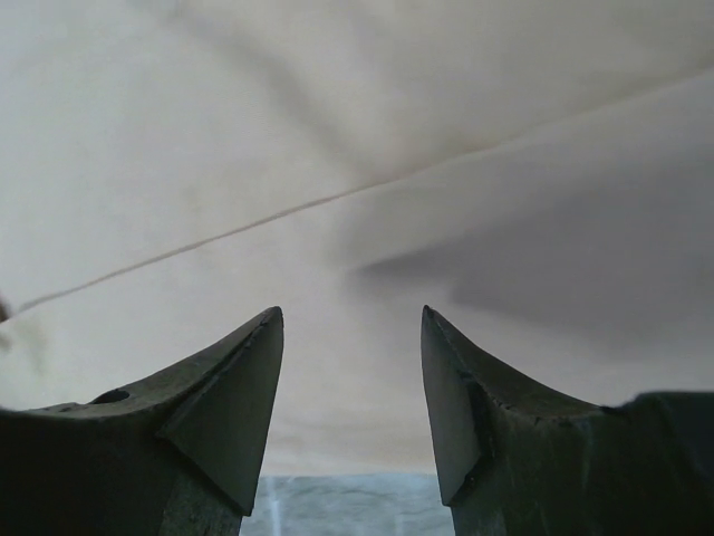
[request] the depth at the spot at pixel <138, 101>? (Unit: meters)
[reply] around 0.183 m
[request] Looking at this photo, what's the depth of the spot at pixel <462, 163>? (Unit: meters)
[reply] around 0.146 m
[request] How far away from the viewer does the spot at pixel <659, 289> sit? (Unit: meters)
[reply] around 0.138 m
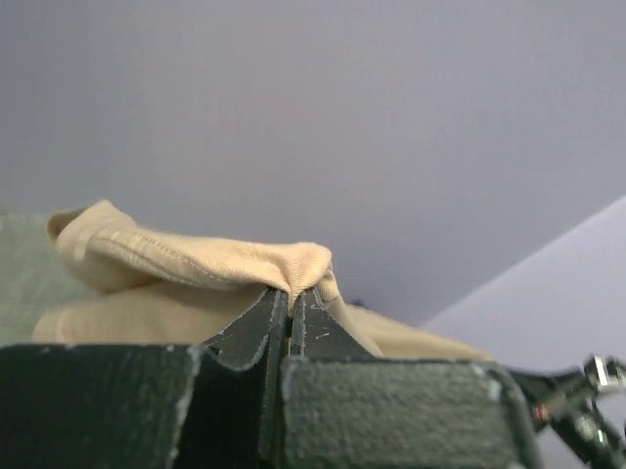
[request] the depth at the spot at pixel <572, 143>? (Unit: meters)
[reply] around 0.712 m
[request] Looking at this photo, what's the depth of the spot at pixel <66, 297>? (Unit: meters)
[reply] around 0.603 m
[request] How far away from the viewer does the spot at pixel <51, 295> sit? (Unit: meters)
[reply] around 0.590 m
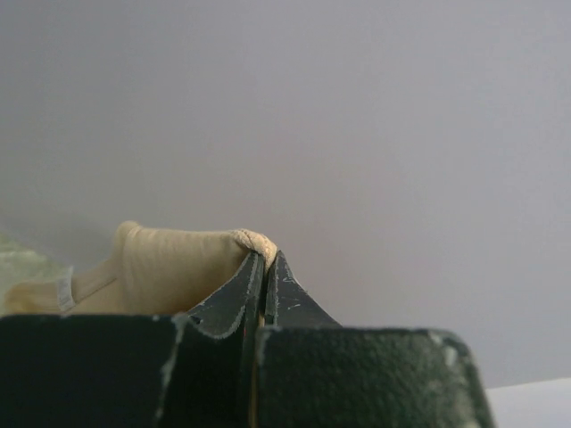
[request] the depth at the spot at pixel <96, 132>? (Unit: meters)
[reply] around 0.372 m
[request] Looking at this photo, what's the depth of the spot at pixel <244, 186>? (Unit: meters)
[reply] around 0.416 m
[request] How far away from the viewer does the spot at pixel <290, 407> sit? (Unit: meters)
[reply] around 0.029 m
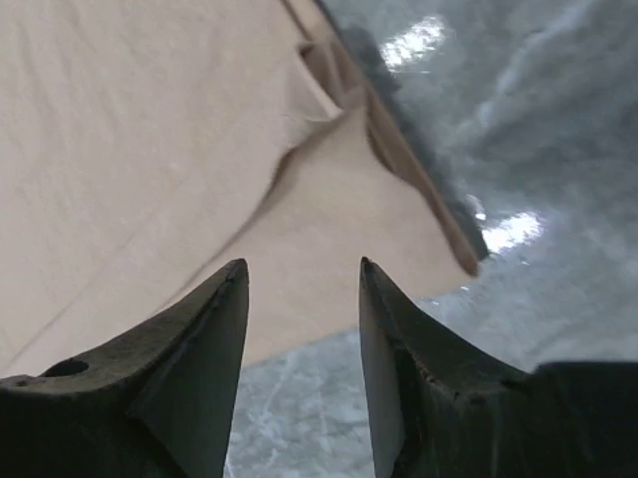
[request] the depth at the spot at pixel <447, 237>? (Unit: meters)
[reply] around 0.189 m
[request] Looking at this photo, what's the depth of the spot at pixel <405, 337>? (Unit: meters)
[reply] around 0.092 m
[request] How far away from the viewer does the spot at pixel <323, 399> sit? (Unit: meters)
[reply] around 0.254 m
